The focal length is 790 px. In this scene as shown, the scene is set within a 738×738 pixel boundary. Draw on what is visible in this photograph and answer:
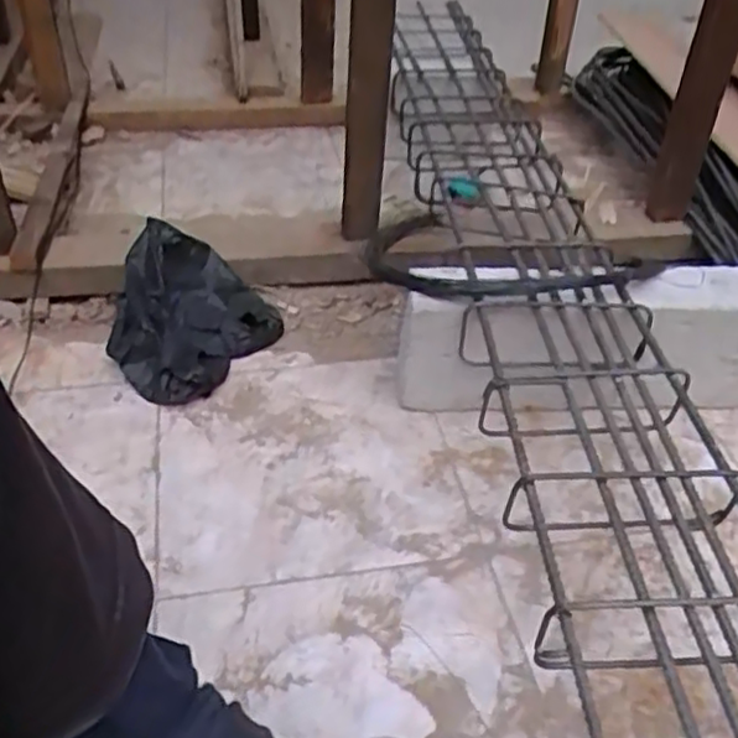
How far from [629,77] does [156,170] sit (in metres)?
1.229

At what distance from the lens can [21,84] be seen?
2.176 m

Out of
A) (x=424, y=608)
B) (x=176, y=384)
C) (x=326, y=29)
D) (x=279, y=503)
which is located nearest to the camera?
(x=424, y=608)

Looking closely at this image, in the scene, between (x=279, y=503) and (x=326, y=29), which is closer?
(x=279, y=503)

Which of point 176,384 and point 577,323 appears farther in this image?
point 176,384

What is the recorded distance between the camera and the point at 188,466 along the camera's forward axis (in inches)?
42.72

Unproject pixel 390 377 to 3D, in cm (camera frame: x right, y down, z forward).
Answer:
(3.5, 1.3, 126.0)

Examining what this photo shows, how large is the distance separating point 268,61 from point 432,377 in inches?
58.08

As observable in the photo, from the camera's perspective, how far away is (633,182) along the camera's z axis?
5.899ft

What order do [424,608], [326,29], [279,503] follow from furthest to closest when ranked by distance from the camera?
[326,29] > [279,503] > [424,608]

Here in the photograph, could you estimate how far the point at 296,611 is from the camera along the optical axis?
91.6 cm

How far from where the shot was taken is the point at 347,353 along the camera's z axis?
1.346 m

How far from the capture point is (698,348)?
3.800 feet

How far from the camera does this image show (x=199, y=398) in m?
1.198

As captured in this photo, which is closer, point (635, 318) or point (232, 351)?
point (635, 318)

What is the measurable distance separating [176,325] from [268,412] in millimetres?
234

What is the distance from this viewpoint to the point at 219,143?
2001 mm

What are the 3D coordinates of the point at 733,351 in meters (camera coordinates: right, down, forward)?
(0.534, -0.026, 1.157)

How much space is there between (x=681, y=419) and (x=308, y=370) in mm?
569

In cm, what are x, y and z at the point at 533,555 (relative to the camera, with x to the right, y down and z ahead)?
(20.3, 23.0, 97.7)

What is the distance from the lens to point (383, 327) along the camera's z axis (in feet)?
4.569

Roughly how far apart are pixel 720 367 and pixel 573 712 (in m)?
0.591

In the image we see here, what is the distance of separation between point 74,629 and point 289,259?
3.907 feet
